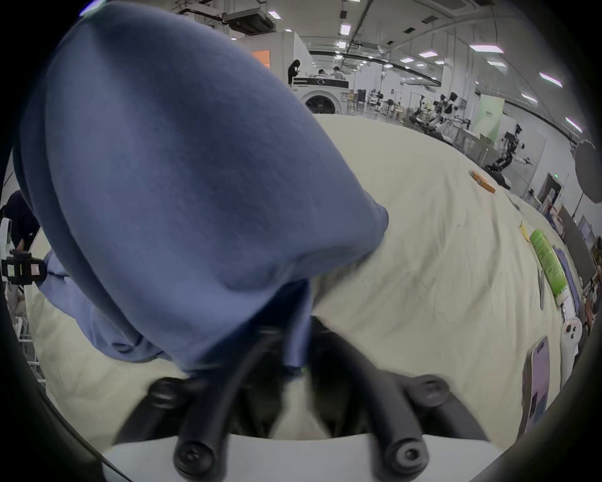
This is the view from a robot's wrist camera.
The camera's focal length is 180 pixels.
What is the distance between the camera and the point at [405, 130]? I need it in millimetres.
The depth is 647 millimetres.

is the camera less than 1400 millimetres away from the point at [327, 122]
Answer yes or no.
yes

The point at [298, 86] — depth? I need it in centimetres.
138.7 centimetres from the camera.

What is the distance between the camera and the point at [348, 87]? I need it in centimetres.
Estimated at 133.2 centimetres.

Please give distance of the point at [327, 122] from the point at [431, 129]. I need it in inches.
Straight line: 190.2 inches.

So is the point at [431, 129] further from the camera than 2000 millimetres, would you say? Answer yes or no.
yes

